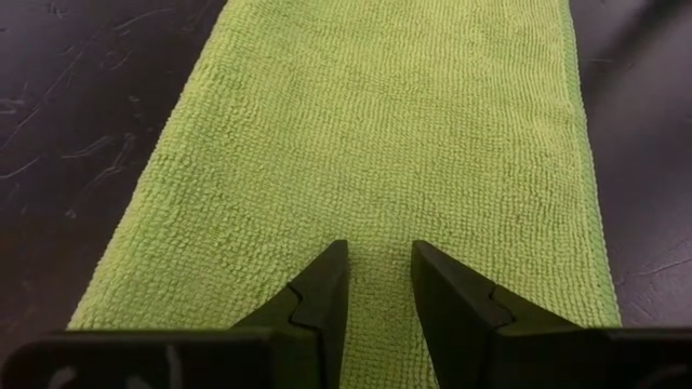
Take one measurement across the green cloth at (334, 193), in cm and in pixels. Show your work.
Actual size ≈ 16.6 cm
Endpoints: (134, 193), (595, 193)
Size in pixels = 595 − 134 = 461 px
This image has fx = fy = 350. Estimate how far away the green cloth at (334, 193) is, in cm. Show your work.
Depth = focal length × actual size ÷ size in pixels = 350 × 16.6 ÷ 461 = 12.6 cm
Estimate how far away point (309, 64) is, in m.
0.14
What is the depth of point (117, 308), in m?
0.10
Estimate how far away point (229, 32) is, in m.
0.14
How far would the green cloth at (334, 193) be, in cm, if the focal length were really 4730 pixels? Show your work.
Depth = focal length × actual size ÷ size in pixels = 4730 × 16.6 ÷ 461 = 170.3 cm
